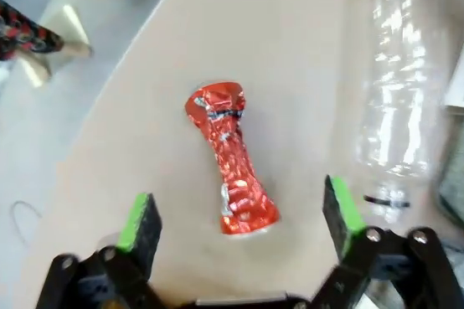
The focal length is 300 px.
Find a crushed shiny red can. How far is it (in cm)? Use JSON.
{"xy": [214, 107], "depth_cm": 23.0}
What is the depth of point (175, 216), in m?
0.272
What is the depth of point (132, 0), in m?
1.262
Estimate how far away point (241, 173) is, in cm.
22.9
